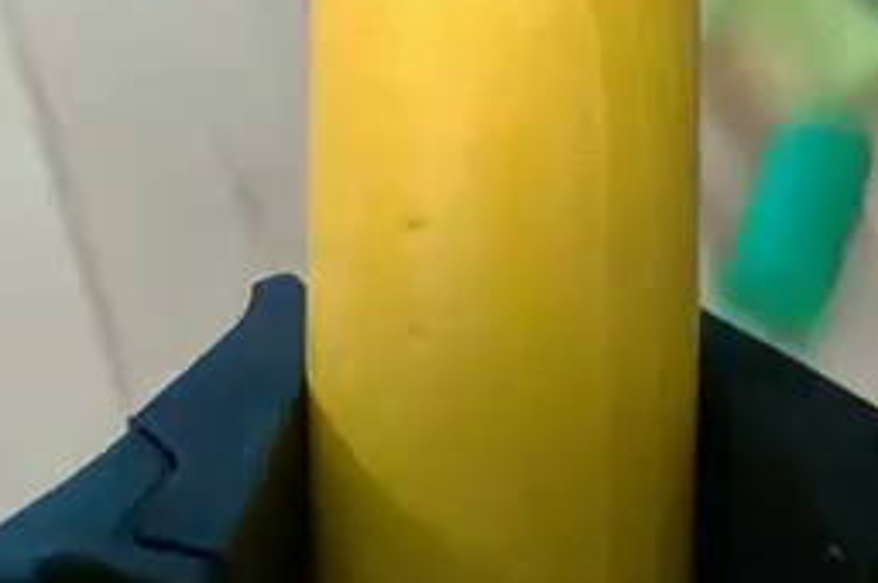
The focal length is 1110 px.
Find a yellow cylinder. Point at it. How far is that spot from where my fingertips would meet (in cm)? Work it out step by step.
Where the fingertips would meet: at (467, 342), depth ~ 11.0 cm
Yellow cylinder: at (502, 138), depth ~ 7.6 cm
Ahead = object depth - fingertip depth = 7.6 - 11.0 = -3.4 cm
Right of the fingertips ~ -0.1 cm
Down from the fingertips ~ -2.0 cm
Total distance = sqrt(ahead**2 + right**2 + down**2) = sqrt((-3.4)**2 + (-0.1)**2 + (-2.0)**2) = 3.9 cm
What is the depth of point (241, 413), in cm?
7.6
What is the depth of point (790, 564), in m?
0.070
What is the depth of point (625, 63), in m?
0.078
